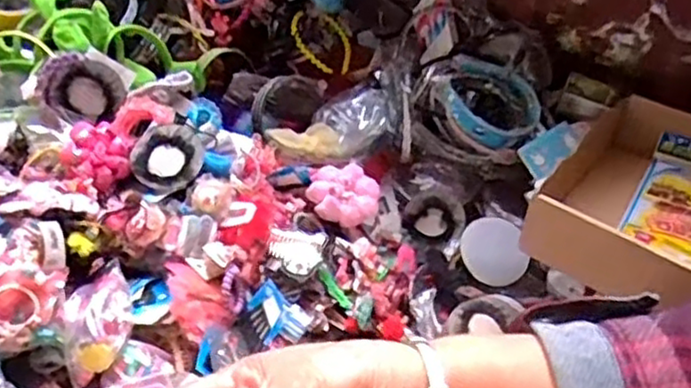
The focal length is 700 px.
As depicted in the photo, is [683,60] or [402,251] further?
[683,60]

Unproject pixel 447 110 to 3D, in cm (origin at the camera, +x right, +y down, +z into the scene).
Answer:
(15.1, -12.3, 104.1)

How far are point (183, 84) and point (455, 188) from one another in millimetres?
452

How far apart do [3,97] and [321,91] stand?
502mm

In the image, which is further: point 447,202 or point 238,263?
point 447,202

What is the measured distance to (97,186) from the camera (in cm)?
90.8

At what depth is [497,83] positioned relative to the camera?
3.518 feet

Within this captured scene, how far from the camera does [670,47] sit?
1220 mm

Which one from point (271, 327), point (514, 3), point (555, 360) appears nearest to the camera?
point (555, 360)

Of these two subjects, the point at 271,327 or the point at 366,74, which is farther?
the point at 366,74

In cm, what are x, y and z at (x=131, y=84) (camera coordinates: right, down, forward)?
(-30.4, -15.5, 100.0)

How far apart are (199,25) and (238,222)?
0.440 m

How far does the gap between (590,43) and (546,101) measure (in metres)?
0.184

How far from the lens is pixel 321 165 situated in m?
1.019

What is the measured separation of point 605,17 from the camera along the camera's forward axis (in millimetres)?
1251

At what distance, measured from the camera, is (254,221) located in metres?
0.903

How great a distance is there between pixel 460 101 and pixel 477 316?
322mm

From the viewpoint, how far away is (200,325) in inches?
32.20

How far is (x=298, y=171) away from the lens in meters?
1.004

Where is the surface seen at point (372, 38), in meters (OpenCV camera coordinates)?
(0.051, -0.292, 1.325)

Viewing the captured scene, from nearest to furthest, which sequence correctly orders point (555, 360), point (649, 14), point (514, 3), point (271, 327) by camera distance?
point (555, 360)
point (271, 327)
point (649, 14)
point (514, 3)

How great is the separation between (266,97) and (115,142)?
0.290 meters

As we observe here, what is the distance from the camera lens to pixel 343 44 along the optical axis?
134.3 centimetres
